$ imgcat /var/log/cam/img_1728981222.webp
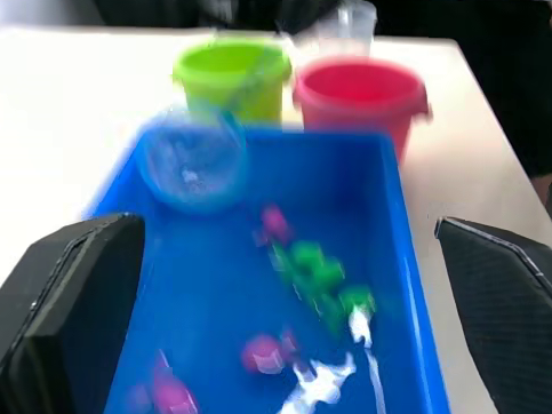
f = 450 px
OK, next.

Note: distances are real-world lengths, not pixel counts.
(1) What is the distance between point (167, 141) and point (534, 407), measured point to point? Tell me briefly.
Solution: About 0.299 meters apart.
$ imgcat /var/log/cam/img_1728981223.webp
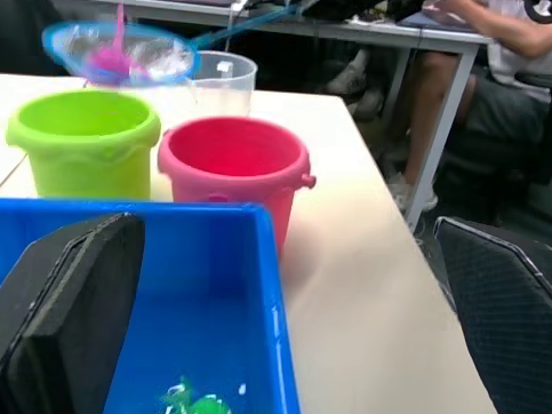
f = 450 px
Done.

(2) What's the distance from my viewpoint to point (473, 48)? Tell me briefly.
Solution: Approximately 1.212 meters.
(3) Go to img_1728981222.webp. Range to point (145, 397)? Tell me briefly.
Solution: Maybe 0.246 meters.
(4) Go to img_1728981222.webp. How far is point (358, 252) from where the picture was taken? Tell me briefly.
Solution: About 0.325 meters.
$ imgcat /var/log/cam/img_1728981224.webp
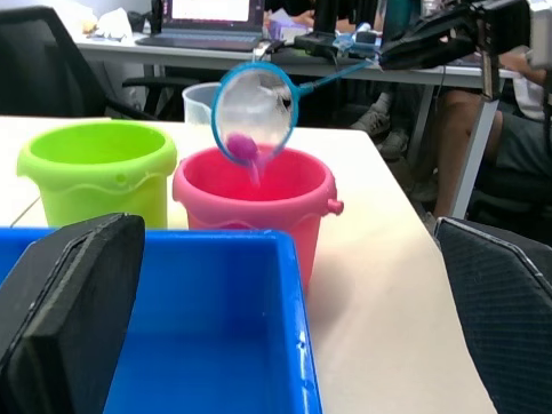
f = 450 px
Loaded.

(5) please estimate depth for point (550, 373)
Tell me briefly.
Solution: Close to 0.063 meters.
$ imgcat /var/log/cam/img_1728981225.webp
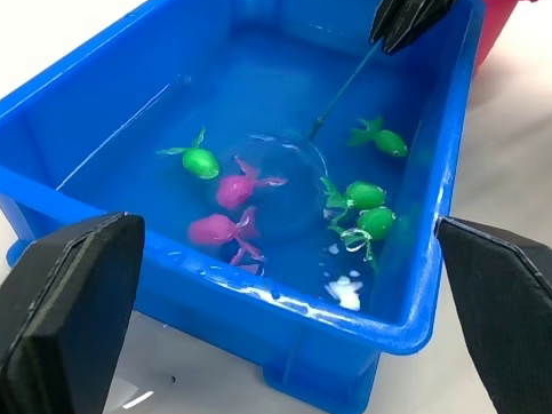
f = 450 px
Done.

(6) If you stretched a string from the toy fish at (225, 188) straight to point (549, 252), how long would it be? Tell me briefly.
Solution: It comes to 0.187 meters.
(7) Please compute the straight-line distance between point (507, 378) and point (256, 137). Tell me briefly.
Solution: My estimate is 0.236 meters.
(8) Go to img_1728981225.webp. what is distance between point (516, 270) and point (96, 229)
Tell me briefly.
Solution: Best guess: 0.070 meters.
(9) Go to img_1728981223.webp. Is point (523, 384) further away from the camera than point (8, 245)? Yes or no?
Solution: no
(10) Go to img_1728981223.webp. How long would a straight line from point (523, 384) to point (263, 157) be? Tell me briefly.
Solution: Estimated: 0.349 meters.
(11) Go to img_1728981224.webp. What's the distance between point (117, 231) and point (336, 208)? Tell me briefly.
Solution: Roughly 0.231 meters.
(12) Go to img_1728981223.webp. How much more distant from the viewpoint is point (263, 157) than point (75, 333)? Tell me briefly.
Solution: Roughly 0.345 meters.
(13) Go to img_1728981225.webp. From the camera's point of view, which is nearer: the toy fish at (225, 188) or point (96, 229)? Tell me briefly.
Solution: Point (96, 229) is closer.
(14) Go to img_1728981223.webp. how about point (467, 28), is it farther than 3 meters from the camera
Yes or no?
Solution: no
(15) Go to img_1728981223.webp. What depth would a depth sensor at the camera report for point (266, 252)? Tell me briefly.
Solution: Point (266, 252) sits about 0.264 meters away.
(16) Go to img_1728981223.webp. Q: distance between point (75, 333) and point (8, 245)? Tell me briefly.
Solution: Just about 0.268 meters.
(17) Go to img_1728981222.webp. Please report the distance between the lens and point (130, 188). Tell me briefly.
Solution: 0.306 meters, roughly.
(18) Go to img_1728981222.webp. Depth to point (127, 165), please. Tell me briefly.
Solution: 0.306 meters.
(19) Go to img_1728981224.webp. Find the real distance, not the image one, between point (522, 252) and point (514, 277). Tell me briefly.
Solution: ~0.005 meters
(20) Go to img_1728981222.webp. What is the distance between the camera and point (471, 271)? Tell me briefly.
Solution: Estimated at 0.083 meters.
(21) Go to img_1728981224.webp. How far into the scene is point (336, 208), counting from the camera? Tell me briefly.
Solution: Depth: 0.300 meters.
